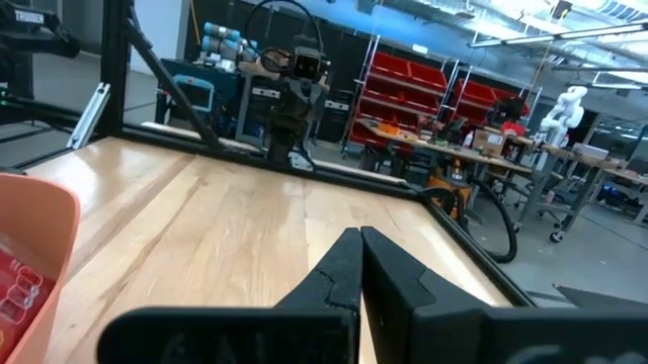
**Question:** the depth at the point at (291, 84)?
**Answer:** approx. 54.8 centimeters

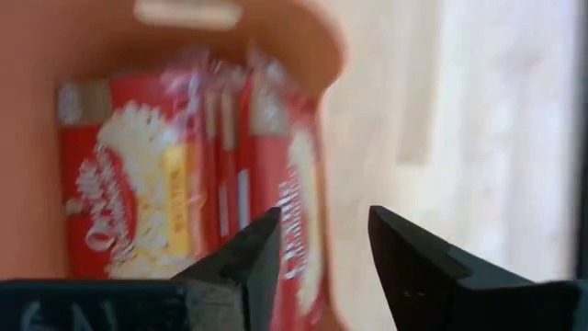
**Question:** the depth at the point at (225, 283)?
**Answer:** approx. 5.5 centimeters

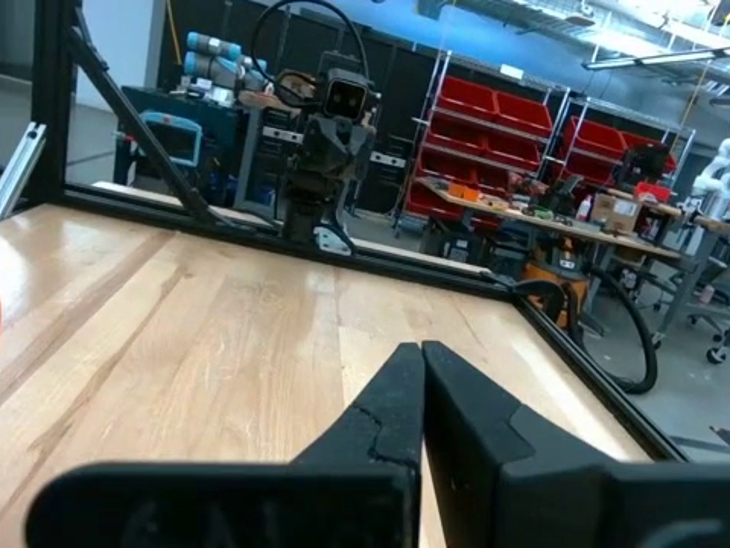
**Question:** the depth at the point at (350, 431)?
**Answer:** approx. 6.6 centimeters

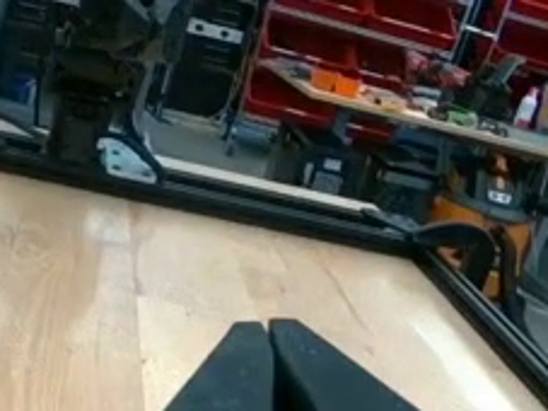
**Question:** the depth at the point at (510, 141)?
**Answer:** approx. 332.6 centimeters

